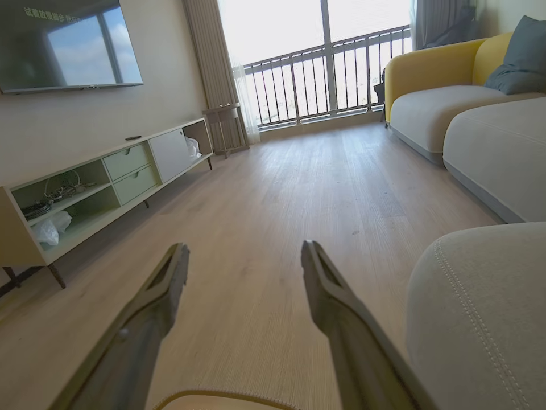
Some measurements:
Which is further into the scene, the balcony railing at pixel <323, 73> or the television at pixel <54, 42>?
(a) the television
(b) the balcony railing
(b)

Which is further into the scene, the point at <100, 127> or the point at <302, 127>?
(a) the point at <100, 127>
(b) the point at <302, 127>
(b)

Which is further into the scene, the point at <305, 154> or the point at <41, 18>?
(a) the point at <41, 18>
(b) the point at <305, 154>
(b)

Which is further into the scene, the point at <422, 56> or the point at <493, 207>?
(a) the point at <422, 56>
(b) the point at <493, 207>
(a)

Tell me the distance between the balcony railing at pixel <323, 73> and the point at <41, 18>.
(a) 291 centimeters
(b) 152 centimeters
(a)

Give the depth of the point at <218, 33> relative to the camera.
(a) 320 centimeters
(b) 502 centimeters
(a)

